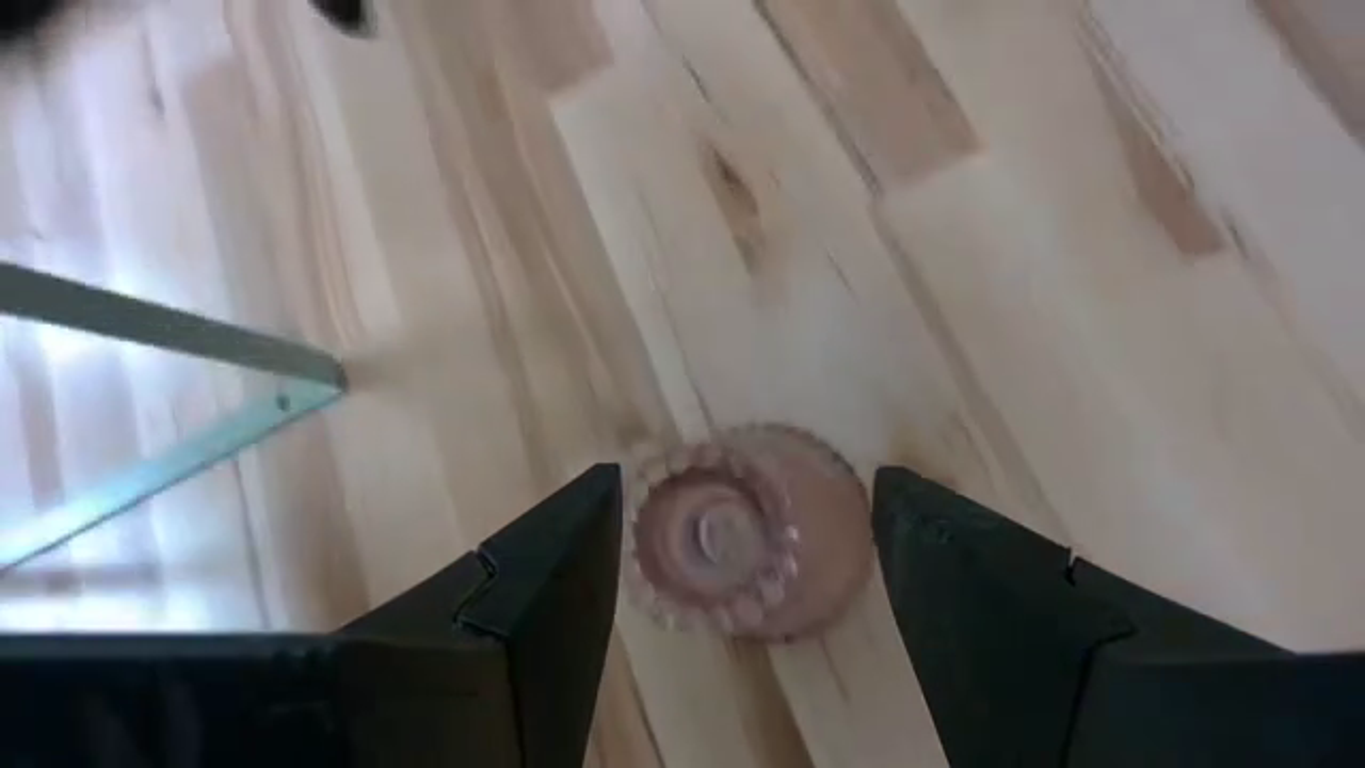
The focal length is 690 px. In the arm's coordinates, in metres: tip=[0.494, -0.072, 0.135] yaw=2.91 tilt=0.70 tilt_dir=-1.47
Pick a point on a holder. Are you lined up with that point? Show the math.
Holder: at (736, 538)
Going straight down, the gripper lands at: (780, 531)
Error right in the image ≈ -0.009 m
Error up in the image ≈ -0.001 m
Image right, in the arm's axes = (cos(yaw), sin(yaw)) = (cos(2.91), sin(2.91)) = (-0.973, 0.230)
Image up, in the arm's axes = (-sin(yaw), cos(yaw)) = (-0.230, -0.973)
Move = error right × image right + error up × image up = -0.009 × (-0.973, 0.230) + (-0.001) × (-0.230, -0.973) = (0.009, -0.001) m
Goal = tip + move = (0.494, -0.072) + (0.009, -0.001) = (0.503, -0.073) m
Distance to move = √(0.009² + (-0.001)²) = 0.009 m
Lined up (within 0.02 m)? 0.009 < 0.02, so yes
